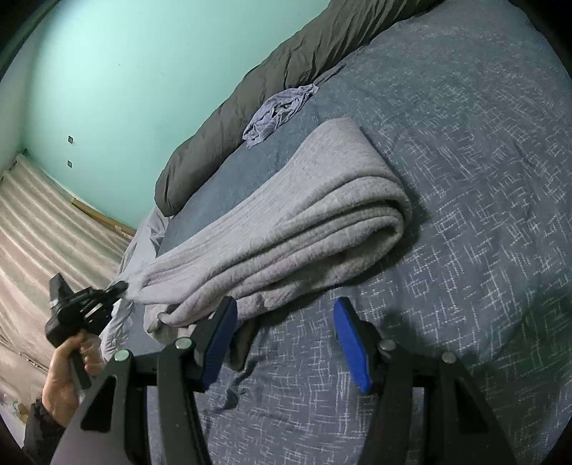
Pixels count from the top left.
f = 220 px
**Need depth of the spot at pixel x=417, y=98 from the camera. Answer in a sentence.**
From the look of it, the spot at pixel x=417, y=98 is 8 inches from the camera.

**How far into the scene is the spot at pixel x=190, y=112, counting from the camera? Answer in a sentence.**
Along the camera's viewing axis, the spot at pixel x=190, y=112 is 39 inches out.

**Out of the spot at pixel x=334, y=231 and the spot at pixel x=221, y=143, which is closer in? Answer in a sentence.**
Weighing the spot at pixel x=334, y=231 against the spot at pixel x=221, y=143 for camera distance, the nearer is the spot at pixel x=334, y=231.

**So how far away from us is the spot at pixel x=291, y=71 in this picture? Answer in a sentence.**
The z-distance from the camera to the spot at pixel x=291, y=71 is 22 inches.

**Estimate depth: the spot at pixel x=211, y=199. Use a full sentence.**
The distance between the camera and the spot at pixel x=211, y=199 comes out to 27 inches.

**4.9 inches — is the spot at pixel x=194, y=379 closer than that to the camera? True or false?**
True

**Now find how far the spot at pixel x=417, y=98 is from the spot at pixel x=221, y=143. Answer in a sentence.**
The Euclidean distance from the spot at pixel x=221, y=143 to the spot at pixel x=417, y=98 measures 30 inches.

